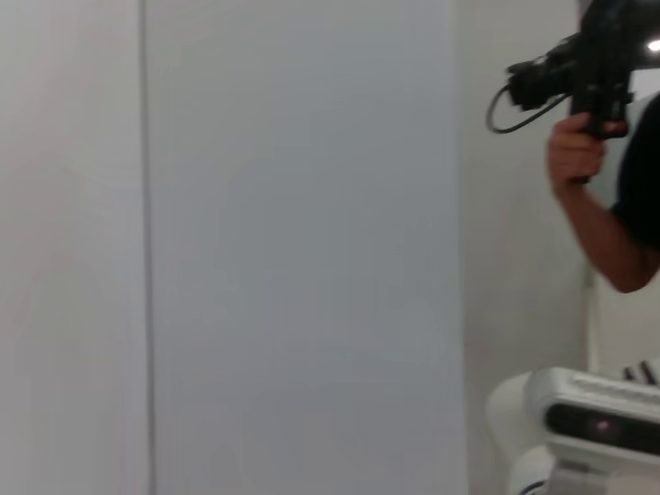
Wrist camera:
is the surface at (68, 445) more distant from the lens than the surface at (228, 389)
no
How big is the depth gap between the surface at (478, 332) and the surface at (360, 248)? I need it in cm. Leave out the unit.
77.7
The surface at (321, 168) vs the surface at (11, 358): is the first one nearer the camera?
no
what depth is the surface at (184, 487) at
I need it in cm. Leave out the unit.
78.6
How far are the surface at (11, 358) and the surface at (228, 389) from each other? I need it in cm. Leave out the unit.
27.8
